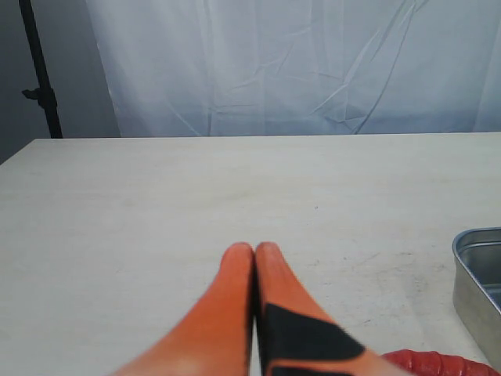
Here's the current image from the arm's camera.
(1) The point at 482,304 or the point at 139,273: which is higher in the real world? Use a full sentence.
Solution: Of the point at 482,304 and the point at 139,273, the point at 482,304 is higher.
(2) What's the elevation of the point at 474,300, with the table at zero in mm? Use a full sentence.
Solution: The point at 474,300 is 41 millimeters above the table.
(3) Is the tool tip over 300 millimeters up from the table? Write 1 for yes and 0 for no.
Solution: 0
